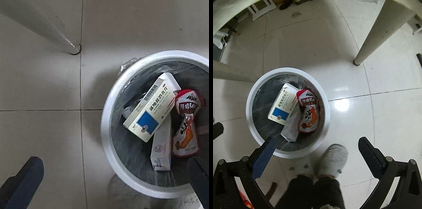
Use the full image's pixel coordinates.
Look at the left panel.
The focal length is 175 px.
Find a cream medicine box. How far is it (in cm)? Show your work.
Location: (151, 107)
Endpoints: (134, 134), (175, 80)
Size in the image = sqrt((175 - 134)^2 + (134 - 80)^2) = 68 px
Real size ≈ 13.7 cm
Depth = focal length * real size / size in the image = 175 * 13.7 / 68 = 35.3 cm
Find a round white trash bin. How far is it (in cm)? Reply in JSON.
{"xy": [110, 141], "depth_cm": 26.4}
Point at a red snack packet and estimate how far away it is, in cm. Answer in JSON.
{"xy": [186, 124], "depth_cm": 36.9}
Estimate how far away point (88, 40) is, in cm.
51.6
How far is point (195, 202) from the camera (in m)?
0.466
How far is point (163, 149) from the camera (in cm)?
31.6
